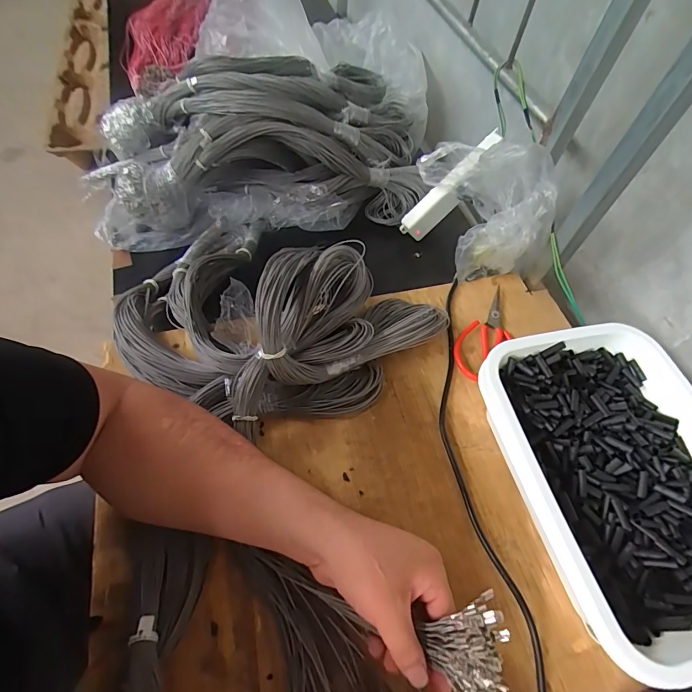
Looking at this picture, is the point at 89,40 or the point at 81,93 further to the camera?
the point at 89,40

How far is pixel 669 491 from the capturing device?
39.1cm

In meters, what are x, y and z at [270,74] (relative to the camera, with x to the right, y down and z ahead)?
(-0.118, -0.421, 0.623)

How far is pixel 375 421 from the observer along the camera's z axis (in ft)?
1.525

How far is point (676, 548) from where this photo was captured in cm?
36.7

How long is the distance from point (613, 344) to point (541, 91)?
0.412m

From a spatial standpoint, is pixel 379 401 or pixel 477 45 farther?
pixel 477 45

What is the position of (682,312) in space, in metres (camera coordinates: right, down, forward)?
(0.399, -0.040, 0.477)

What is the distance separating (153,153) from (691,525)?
34.34 inches

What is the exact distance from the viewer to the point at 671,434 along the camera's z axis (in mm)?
421

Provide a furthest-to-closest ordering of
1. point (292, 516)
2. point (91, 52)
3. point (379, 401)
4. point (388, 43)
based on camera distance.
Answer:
point (91, 52)
point (388, 43)
point (379, 401)
point (292, 516)

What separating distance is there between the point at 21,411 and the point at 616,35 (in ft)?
2.252

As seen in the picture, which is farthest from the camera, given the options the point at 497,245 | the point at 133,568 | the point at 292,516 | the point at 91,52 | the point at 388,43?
the point at 91,52

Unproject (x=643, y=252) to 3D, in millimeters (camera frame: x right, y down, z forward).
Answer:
(373, -117, 504)

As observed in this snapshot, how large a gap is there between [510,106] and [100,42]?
7.511 feet

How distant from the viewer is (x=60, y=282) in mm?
1520

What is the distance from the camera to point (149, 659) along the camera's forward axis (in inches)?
12.42

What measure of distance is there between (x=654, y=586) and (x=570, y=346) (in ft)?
0.757

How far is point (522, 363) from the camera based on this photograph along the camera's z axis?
17.04 inches

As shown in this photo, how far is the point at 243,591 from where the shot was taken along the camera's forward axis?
36.6 centimetres

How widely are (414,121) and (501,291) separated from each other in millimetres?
409

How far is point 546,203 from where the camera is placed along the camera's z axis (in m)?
0.503
